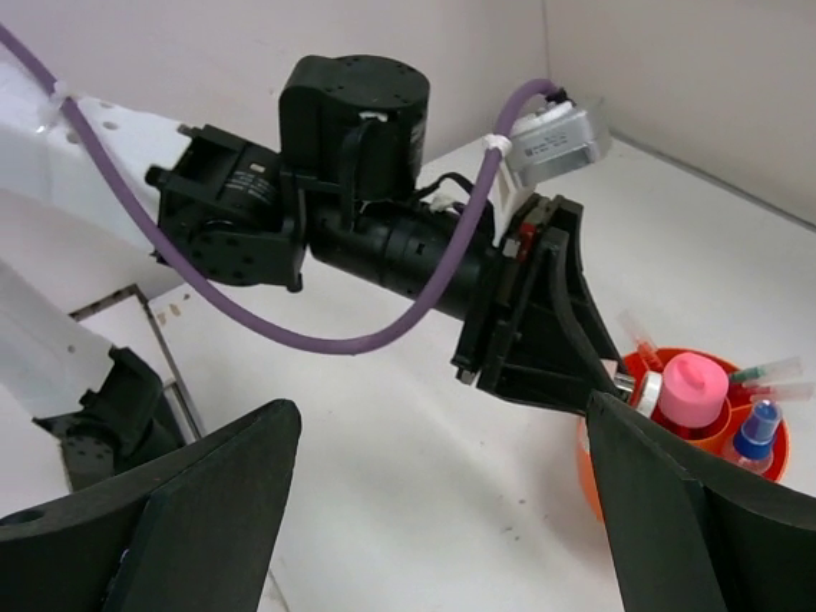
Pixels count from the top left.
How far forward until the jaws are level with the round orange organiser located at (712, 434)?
Roughly 112 mm.
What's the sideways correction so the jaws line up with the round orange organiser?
176 mm to the right.
